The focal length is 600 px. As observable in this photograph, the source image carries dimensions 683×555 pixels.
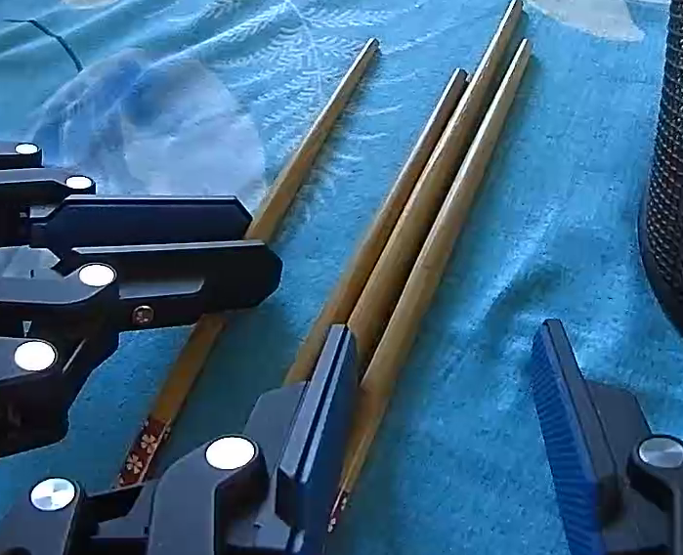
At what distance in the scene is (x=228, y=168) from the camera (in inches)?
7.42

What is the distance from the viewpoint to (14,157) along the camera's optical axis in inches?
5.93

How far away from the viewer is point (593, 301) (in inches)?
5.02

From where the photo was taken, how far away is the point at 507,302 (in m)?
0.14

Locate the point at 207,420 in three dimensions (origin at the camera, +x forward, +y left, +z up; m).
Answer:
(0.143, 0.034, -0.036)

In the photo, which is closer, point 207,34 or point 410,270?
point 410,270

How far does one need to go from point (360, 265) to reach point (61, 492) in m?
0.09

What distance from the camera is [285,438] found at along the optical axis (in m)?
0.09

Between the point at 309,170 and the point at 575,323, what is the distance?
0.09 m

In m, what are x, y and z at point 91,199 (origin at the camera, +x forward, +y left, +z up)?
(0.144, 0.065, 0.018)

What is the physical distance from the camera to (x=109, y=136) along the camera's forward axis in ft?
0.72

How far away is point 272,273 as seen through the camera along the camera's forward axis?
0.496ft

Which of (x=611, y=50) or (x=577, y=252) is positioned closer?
(x=577, y=252)

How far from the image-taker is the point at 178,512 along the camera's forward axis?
74mm

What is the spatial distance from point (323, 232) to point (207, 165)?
0.06 m

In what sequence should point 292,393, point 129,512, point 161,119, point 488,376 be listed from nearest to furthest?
point 129,512, point 292,393, point 488,376, point 161,119

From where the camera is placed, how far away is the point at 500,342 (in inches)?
5.13

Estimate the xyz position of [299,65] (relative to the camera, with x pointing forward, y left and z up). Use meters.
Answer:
(0.207, 0.017, 0.075)

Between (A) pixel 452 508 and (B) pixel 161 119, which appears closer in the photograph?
(A) pixel 452 508

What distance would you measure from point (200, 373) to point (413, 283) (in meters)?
0.06

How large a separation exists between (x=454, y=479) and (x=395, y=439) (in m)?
0.02

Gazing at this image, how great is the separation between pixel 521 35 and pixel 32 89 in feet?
0.78

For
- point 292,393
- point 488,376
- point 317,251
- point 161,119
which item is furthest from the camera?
point 161,119
